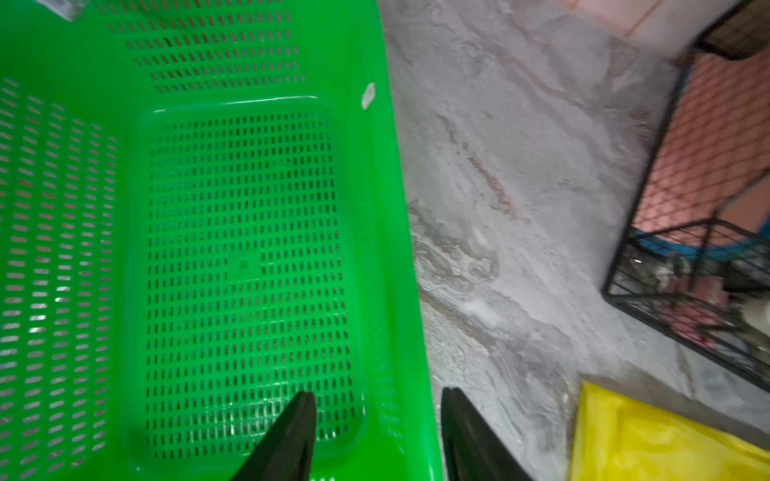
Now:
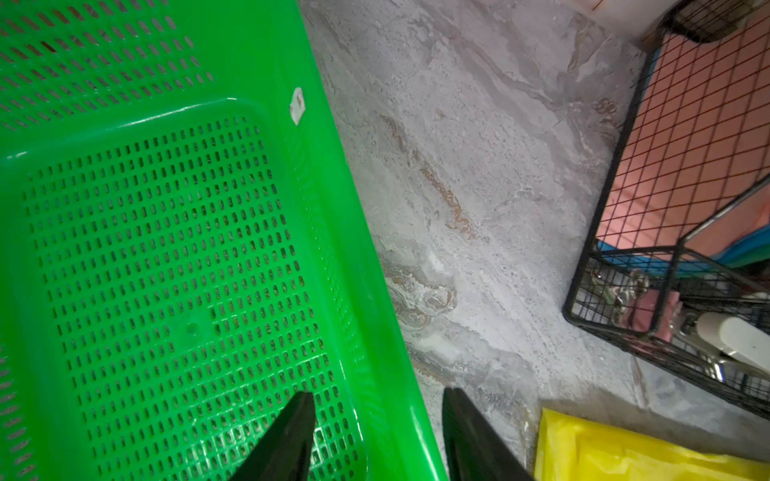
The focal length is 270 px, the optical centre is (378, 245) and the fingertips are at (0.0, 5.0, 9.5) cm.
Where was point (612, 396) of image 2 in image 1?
[656, 380]
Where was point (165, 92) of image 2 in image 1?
[268, 85]
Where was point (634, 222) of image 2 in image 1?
[667, 210]
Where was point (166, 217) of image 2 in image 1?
[246, 175]
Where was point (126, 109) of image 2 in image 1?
[237, 92]
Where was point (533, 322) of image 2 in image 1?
[571, 299]
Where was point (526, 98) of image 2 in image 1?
[564, 104]
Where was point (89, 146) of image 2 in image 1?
[205, 114]
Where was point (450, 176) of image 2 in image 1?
[495, 165]
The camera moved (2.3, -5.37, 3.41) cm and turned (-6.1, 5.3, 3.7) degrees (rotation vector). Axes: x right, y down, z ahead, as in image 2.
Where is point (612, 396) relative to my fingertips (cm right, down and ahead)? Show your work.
Match in image 1: (656, 380)
Lens distortion: small
With the camera's turn undone = (656, 380) rotated by (6.1, -5.3, -3.7) degrees = (606, 321)
Parallax in y = 321 - 396 = -75 px
Pixels from centre = 321 - 245 = 76 px
Depth = (focal length × move down - pixels from centre × move ahead) / parallax = (270 × (-5.37) - 76 × 3.41) / (-75) = (-1449.9 - 259.16) / (-75) = -1709.06 / (-75) = 22.8 cm
Right of the camera ≈ 19.9 cm
Down from the camera ≈ 11.9 cm
Offset = (right, down, depth) - fingertips = (19.9, 11.9, 22.8) - (0.0, 5.0, 9.5) = (19.9, 6.9, 13.3) cm
If I closed now, would that point be between the fingertips? no
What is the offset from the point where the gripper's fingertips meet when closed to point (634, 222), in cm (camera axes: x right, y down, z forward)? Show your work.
Match in image 1: (667, 210)
Lens distortion: small
With the camera's turn undone = (667, 210) rotated by (6.1, -5.3, -3.7) degrees = (620, 168)
Parallax in y = 168 - 222 = -54 px
Pixels from centre = 168 - 245 = -77 px
Depth = (focal length × move down - pixels from centre × move ahead) / parallax = (270 × (-5.37) - (-77) × 3.41) / (-54) = (-1449.9 - (-262.57)) / (-54) = -1187.33 / (-54) = 22.0 cm
Right of the camera ≈ 21.0 cm
Down from the camera ≈ -1.8 cm
Offset = (right, down, depth) - fingertips = (21.0, -1.8, 22.0) - (0.0, 5.0, 9.5) = (21.0, -6.8, 12.5) cm
If I closed now, would that point be between the fingertips? no
